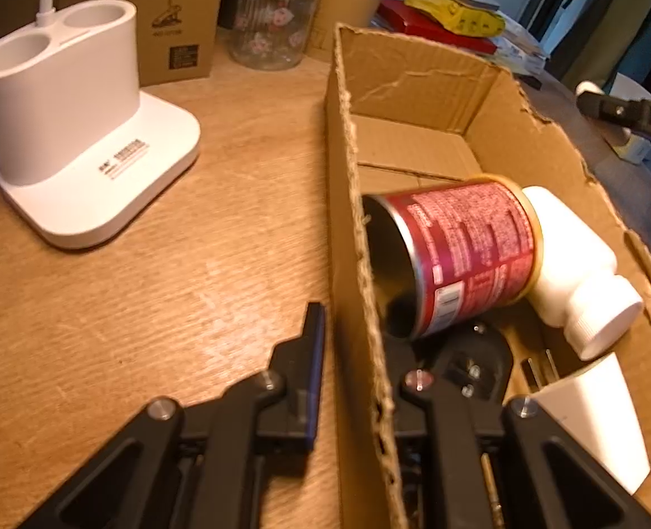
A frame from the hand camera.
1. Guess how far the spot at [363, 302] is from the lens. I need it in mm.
70 mm.
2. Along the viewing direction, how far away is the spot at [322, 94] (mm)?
238 mm.
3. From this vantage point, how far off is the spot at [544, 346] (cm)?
About 15.0 cm.
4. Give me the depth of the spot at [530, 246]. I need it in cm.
That's 11.0 cm.
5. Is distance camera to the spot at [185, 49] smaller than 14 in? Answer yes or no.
yes
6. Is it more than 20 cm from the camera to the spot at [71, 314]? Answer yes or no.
no
